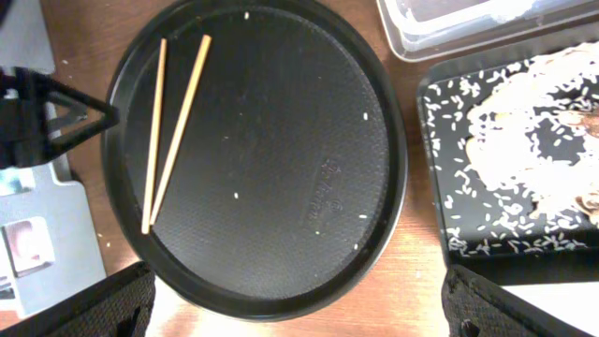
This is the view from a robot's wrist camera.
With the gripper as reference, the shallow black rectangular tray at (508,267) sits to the right.
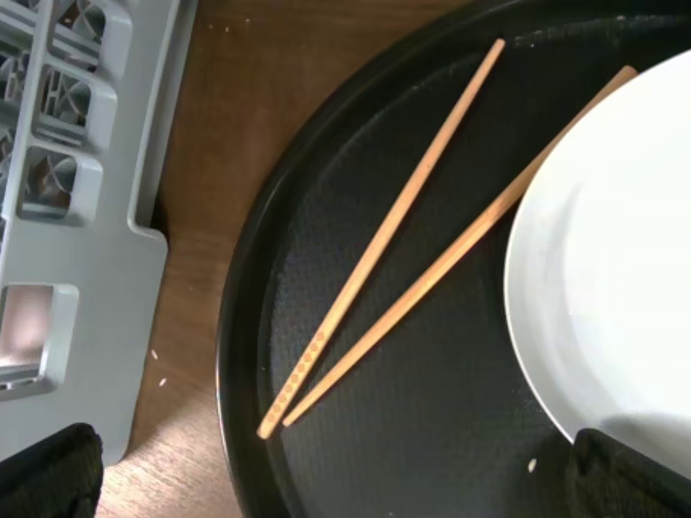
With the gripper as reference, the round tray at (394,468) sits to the right.
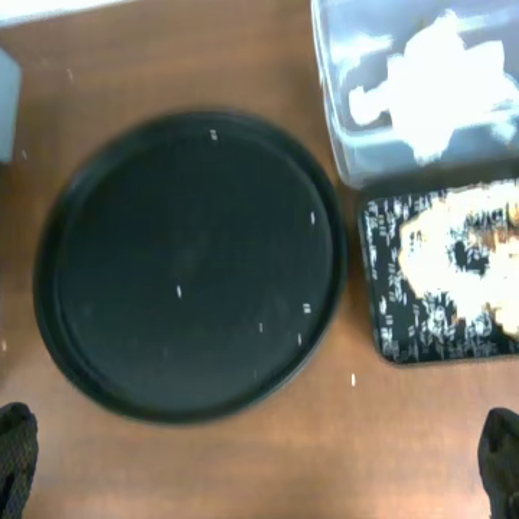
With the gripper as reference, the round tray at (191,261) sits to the left.
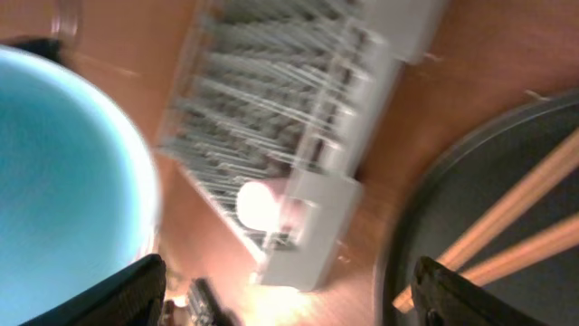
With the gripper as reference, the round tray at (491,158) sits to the right.
